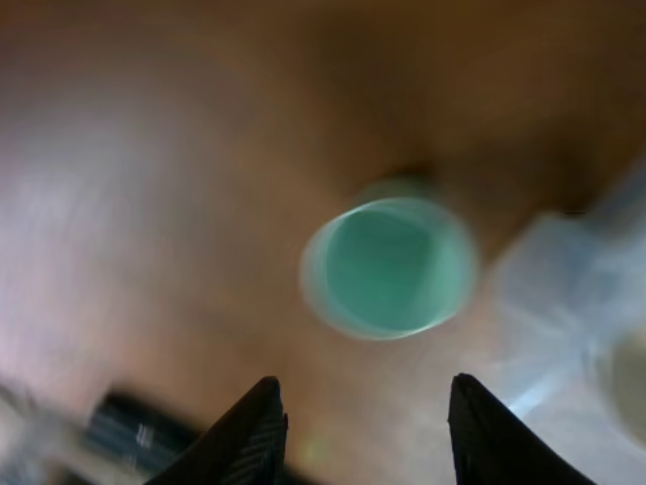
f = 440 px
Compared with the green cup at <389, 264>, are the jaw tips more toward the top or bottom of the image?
bottom
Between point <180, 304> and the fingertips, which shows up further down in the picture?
the fingertips
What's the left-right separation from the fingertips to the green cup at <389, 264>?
12 mm right
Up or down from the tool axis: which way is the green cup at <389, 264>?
down
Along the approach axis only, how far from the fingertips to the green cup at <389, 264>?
~169 mm
